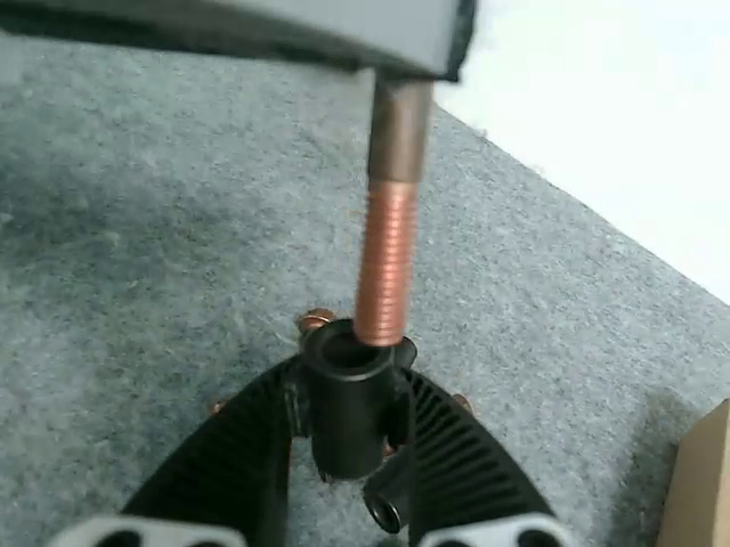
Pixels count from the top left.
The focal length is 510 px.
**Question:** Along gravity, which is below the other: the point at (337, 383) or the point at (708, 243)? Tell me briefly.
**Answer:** The point at (708, 243) is lower.

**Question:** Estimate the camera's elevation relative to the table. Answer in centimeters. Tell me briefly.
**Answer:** The camera is at 19.7 cm.

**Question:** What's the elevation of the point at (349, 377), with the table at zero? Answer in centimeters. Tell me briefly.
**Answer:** Its height is 11.5 cm.

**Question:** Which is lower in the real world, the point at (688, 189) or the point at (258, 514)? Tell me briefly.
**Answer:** It's the point at (688, 189).

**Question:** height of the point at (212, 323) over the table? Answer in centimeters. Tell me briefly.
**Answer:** Its height is 0.0 cm.

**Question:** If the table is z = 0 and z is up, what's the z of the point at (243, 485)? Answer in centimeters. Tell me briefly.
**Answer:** Its height is 11.2 cm.

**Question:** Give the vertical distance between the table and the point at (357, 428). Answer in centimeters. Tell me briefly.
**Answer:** Its height is 10.1 cm.

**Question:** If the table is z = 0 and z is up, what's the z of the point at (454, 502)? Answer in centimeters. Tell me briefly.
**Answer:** Its height is 12.1 cm.

